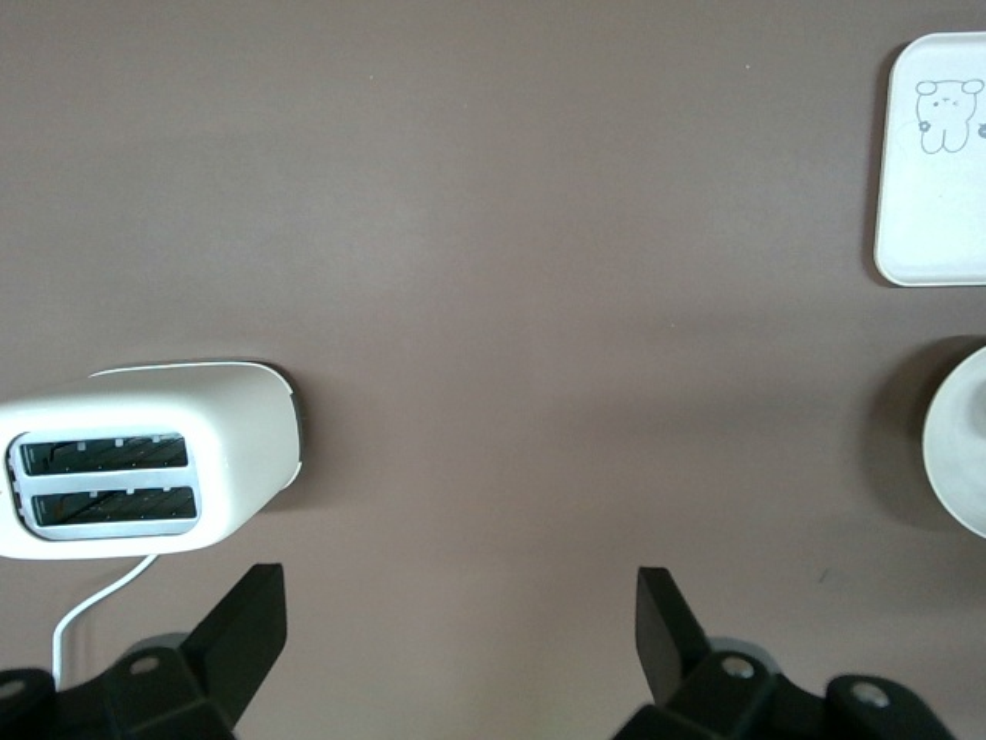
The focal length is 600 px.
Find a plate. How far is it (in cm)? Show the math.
Position in the image: (932, 178)
Endpoints: (930, 36), (930, 284)
Size in pixels = 284 − 36 = 248 px
True size ≈ 22.2 cm
Distance = focal length × true size / size in pixels = 600 × 22.2 / 248 = 53.7 cm
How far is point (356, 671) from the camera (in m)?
0.654
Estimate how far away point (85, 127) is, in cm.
56.0
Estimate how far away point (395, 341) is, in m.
0.592
